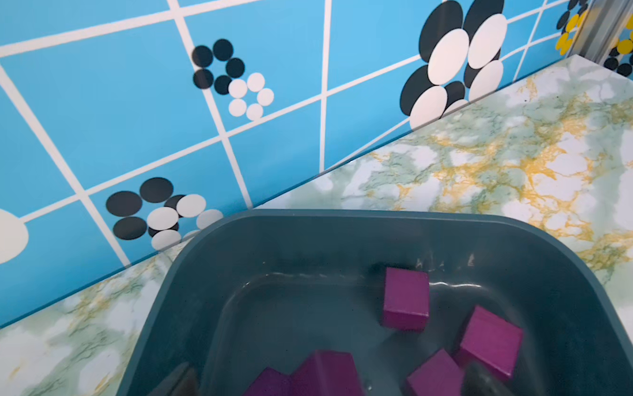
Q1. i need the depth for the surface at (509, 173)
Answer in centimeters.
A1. 30.5

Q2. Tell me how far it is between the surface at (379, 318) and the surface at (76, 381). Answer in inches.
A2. 8.4

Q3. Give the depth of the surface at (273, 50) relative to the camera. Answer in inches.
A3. 9.5

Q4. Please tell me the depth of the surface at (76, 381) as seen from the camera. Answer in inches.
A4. 8.8

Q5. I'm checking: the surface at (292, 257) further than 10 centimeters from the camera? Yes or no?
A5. Yes.

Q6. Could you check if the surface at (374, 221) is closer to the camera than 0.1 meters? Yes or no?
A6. No.

